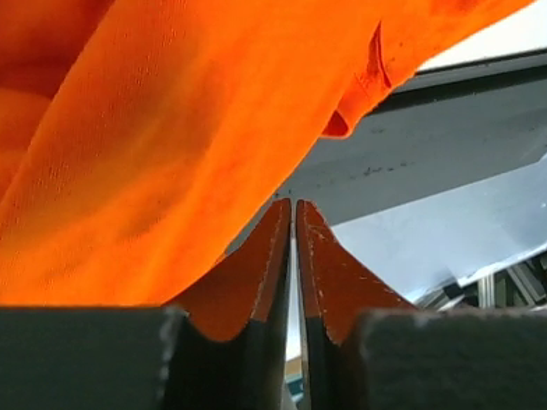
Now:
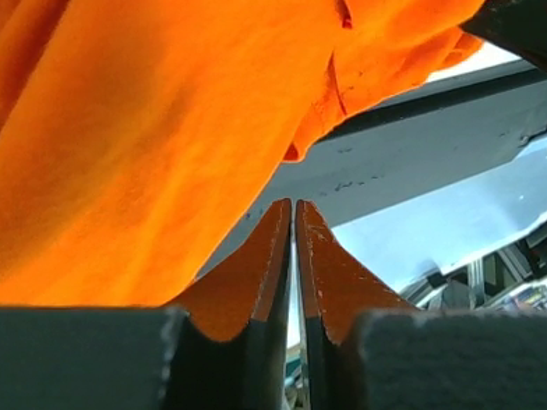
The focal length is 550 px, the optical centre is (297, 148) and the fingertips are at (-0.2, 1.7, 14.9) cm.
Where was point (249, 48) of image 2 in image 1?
[307, 1]
